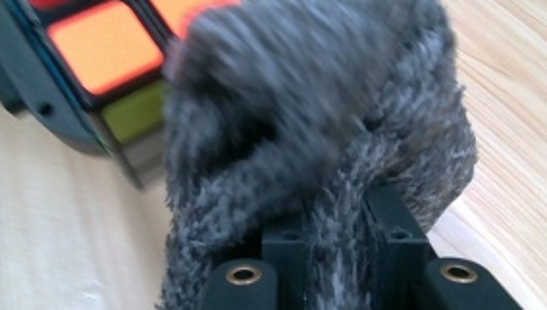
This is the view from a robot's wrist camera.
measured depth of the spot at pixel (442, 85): 9.2 centimetres
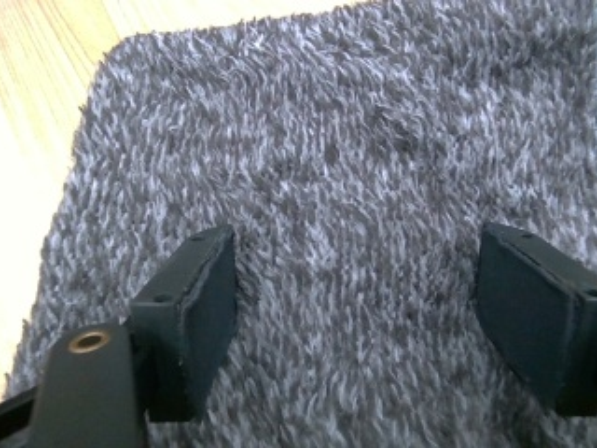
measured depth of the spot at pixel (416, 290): 9.5 centimetres
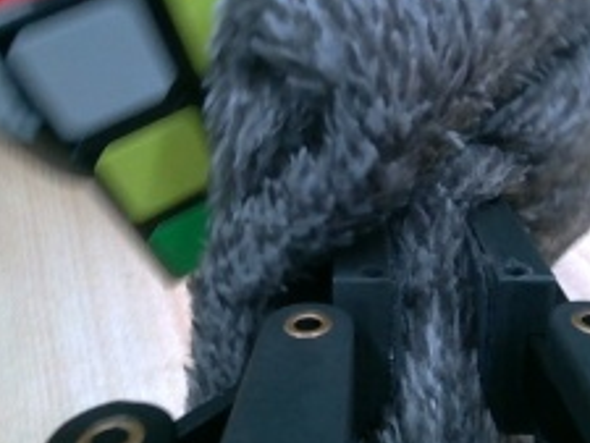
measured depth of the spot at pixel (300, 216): 7.9 centimetres
